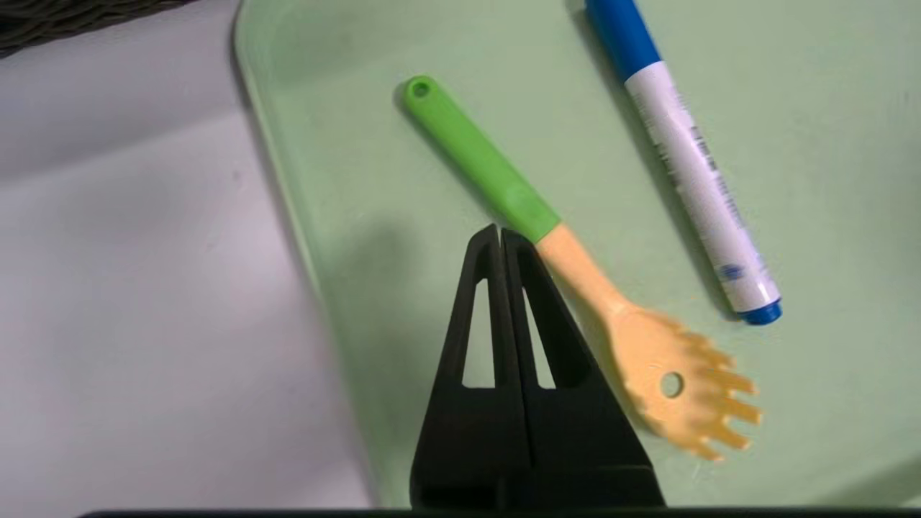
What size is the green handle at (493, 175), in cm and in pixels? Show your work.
True size ≈ 7.9 cm
Edge pixels: (409, 81), (546, 233)
Size in the image = sqrt((546 - 409)^2 + (233 - 81)^2) = 205 px
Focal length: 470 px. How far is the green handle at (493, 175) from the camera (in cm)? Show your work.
Distance from the camera = focal length * true size / size in the image = 470 * 7.9 / 205 = 18.1 cm
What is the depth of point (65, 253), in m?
0.17
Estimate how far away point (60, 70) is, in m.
0.18
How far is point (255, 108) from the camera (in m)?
0.17
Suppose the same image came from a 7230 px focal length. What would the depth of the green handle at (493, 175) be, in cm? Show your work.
Distance from the camera = focal length * true size / size in the image = 7230 * 7.9 / 205 = 278.6 cm
